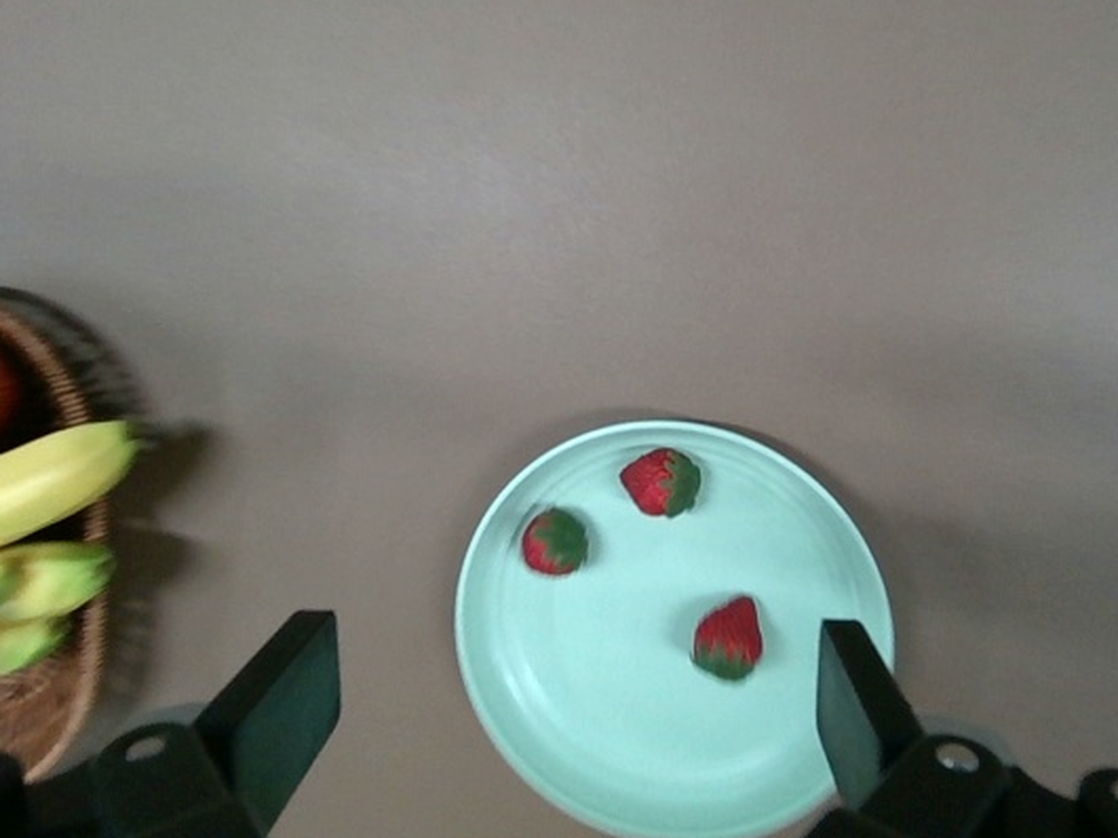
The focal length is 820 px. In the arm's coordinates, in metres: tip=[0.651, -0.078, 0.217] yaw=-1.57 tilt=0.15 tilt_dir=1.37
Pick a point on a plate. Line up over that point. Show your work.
Plate: at (659, 752)
Going straight down, the gripper lands at: (676, 472)
Offset right in the image ≈ -0.012 m
Offset up in the image ≈ -0.142 m
Image right, in the arm's axes = (cos(yaw), sin(yaw)) = (cos(-1.57), sin(-1.57)) = (0.001, -1.000)
Image up, in the arm's axes = (-sin(yaw), cos(yaw)) = (1.000, 0.001)
Move = offset right × image right + offset up × image up = -0.012 × (0.001, -1.000) + (-0.142) × (1.000, 0.001) = (-0.142, 0.012) m
Goal = tip + move = (0.651, -0.078) + (-0.142, 0.012) = (0.509, -0.066) m
Distance to move = √((-0.142)² + 0.012²) = 0.143 m
Lined up before the move (within 0.02 m)? 0.143 ≥ 0.02, so no
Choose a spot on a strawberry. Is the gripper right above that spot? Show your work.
Strawberry: at (659, 478)
Going straight down, the gripper lands at: (676, 472)
Offset right in the image ≈ -0.007 m
Offset up in the image ≈ -0.002 m
Image right, in the arm's axes = (cos(yaw), sin(yaw)) = (cos(-1.57), sin(-1.57)) = (0.001, -1.000)
Image up, in the arm's axes = (-sin(yaw), cos(yaw)) = (1.000, 0.001)
Move = offset right × image right + offset up × image up = -0.007 × (0.001, -1.000) + (-0.002) × (1.000, 0.001) = (-0.002, 0.007) m
Goal = tip + move = (0.651, -0.078) + (-0.002, 0.007) = (0.649, -0.071) m
Distance to move = √((-0.002)² + 0.007²) = 0.007 m
Lined up (within 0.02 m)? 0.007 < 0.02, so yes
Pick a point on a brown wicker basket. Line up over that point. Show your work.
Brown wicker basket: at (26, 714)
Going straight down, the gripper lands at: (676, 472)
Offset right in the image ≈ -0.362 m
Offset up in the image ≈ -0.146 m
Image right, in the arm's axes = (cos(yaw), sin(yaw)) = (cos(-1.57), sin(-1.57)) = (0.001, -1.000)
Image up, in the arm's axes = (-sin(yaw), cos(yaw)) = (1.000, 0.001)
Move = offset right × image right + offset up × image up = -0.362 × (0.001, -1.000) + (-0.146) × (1.000, 0.001) = (-0.146, 0.362) m
Goal = tip + move = (0.651, -0.078) + (-0.146, 0.362) = (0.505, 0.284) m
Distance to move = √((-0.146)² + 0.362²) = 0.390 m
Lined up before the move (within 0.02 m)? 0.390 ≥ 0.02, so no
